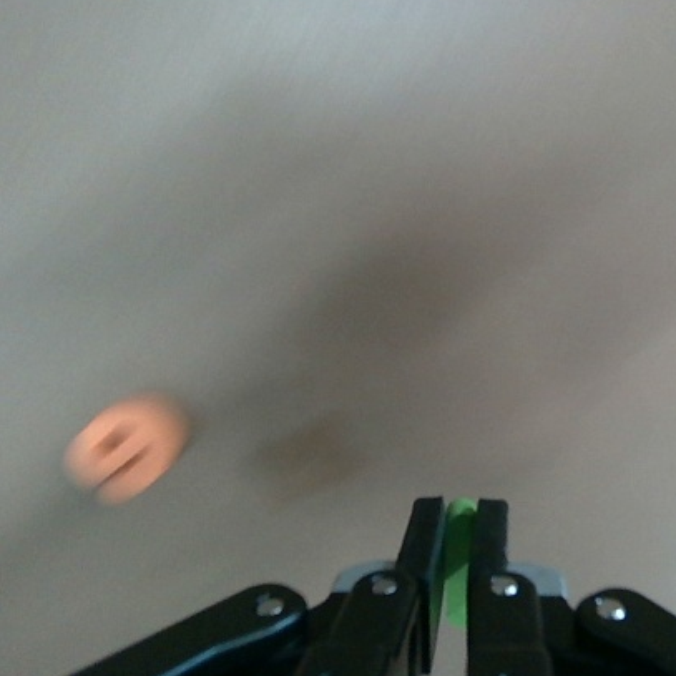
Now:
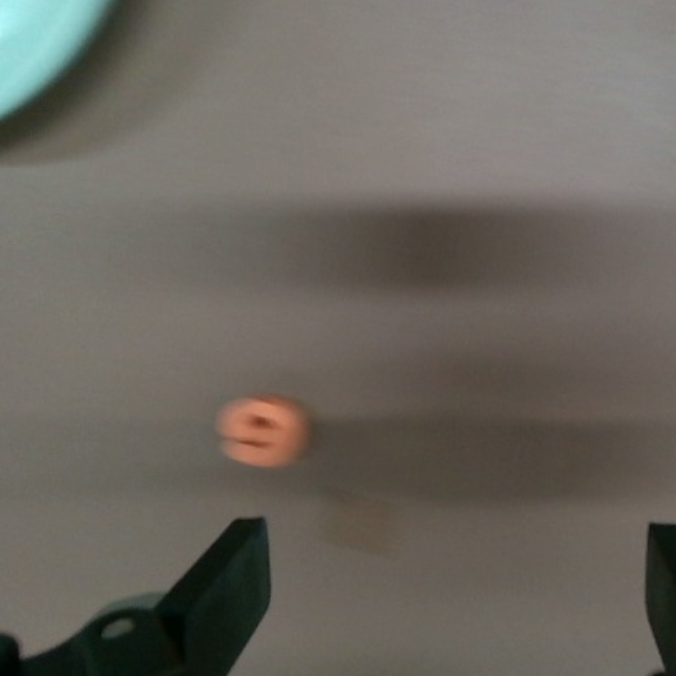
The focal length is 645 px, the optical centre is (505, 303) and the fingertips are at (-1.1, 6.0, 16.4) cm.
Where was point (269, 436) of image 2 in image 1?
[136, 447]
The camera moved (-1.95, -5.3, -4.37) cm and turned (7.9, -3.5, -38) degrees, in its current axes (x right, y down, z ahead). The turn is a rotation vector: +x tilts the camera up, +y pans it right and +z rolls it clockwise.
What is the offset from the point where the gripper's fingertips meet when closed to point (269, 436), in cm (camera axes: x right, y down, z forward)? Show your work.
In image 1: (136, 447)
Lens distortion: small
Without the rotation = (136, 447) rotated by (-7.9, 3.5, 38) degrees = (142, 286)
Parallax in y = 286 - 436 = -150 px
Pixels from centre = 286 - 303 = -17 px
Depth = (focal length * move down - pixels from centre * move ahead) / parallax = (645 * (-5.3) - (-17) * (-4.37)) / (-150) = (-3418.5 - 74.29) / (-150) = -3492.79 / (-150) = 23.3 cm
Right of the camera = (x - centre x) * depth / focal length = (269 - 505) * 23.3 / 645 = -8.5 cm
Down from the camera = (y - centre y) * depth / focal length = (436 - 303) * 23.3 / 645 = 4.8 cm
From the fingertips = (right, down, depth) - fingertips = (-8.5, 4.8, 23.3) - (-1.1, 6.0, 16.4) = (-7.4, -1.2, 6.9) cm
Would closing now pinch that exact spot? no
